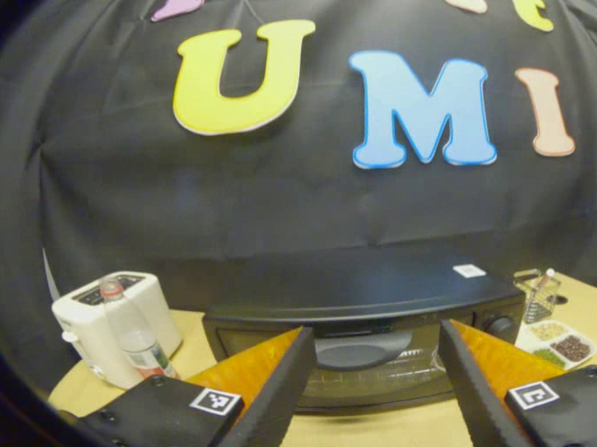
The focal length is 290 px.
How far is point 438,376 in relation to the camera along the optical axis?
0.25 meters

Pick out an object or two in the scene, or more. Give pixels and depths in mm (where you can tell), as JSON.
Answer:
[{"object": "white appliance", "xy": [91, 340]}, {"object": "door handle", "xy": [364, 352], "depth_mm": 226}, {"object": "divided snack plate", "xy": [565, 343], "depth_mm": 266}]

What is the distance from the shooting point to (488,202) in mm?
549

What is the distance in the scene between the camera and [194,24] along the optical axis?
557mm

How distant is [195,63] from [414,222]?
0.69 meters

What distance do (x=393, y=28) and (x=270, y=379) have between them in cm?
80.4

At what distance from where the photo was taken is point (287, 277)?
0.36 m

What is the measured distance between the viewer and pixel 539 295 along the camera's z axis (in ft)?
1.28

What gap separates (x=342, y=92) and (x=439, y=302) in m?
0.53

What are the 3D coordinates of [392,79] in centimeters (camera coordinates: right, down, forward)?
(20.1, -38.3, 54.1)

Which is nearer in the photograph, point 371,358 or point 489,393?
point 489,393

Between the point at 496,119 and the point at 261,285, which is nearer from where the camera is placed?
the point at 261,285

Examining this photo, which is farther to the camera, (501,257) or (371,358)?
(501,257)

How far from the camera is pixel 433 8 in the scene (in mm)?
503

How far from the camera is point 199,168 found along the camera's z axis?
0.59 metres

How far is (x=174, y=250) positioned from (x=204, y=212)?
0.432ft

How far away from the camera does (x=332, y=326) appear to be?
0.24m

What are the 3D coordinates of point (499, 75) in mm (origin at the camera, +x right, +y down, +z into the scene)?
(523, -466, 513)
